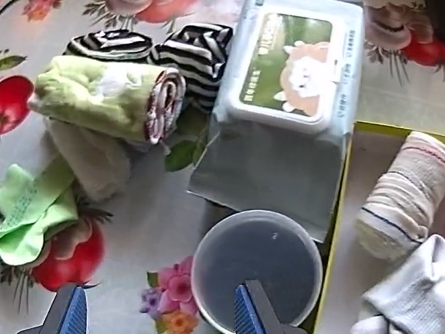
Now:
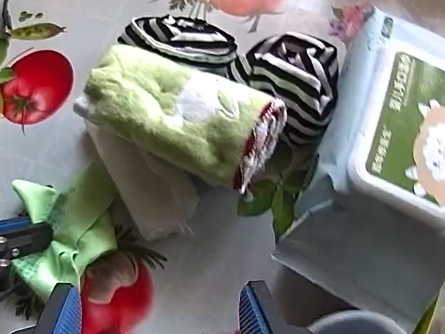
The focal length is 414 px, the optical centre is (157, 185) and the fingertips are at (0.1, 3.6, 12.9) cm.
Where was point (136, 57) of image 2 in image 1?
[70, 61]
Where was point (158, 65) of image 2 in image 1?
[87, 64]
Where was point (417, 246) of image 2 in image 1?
[300, 156]
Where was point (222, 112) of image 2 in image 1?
[129, 84]
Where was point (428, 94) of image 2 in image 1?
[293, 37]
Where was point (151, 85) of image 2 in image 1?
[81, 78]
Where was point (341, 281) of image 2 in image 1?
[247, 202]
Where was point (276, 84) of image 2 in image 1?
[178, 62]
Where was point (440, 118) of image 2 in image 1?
[305, 53]
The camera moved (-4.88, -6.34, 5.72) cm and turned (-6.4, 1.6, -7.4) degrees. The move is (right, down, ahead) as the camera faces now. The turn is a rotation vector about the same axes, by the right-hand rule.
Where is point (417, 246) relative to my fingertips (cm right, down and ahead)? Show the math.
Same point in image 1: (300, 156)
Lens distortion: too large to triangulate
Estimated depth ≈ 17.6 cm
Right of the camera ≈ 13.0 cm
Down from the camera ≈ 3.0 cm
From the fingertips = (right, down, depth) - fingertips = (13.0, 3.0, 17.6) - (0.1, 3.6, 12.9) = (12.9, -0.6, 4.7) cm
Would the fingertips close on that exact spot? no
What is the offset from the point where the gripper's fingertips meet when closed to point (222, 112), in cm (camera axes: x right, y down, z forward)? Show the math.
Same point in image 1: (129, 84)
Lens distortion: small
Corrected for the turn = (129, 84) rotated by (6.4, -1.6, 7.4) degrees = (133, 30)
Disparity in x = 133 - 222 = -89 px
Pixels from centre = 133 - 157 = -24 px
Depth = (focal length · move right - pixels from centre · move ahead) / disparity = (414 · (-4.88) - (-24) · 5.72) / (-89) = (-2020.32 - (-137.28)) / (-89) = -1883.04 / (-89) = 21.2 cm
Right of the camera = (x - centre x) · depth / focal length = (222 - 157) · 21.2 / 414 = 3.3 cm
Down from the camera = (y - centre y) · depth / focal length = (112 - 185) · 21.2 / 414 = -3.7 cm
From the fingertips = (right, down, depth) - fingertips = (3.3, -3.7, 21.2) - (0.1, 3.6, 12.9) = (3.2, -7.3, 8.3) cm
Would the fingertips close on that exact spot? no
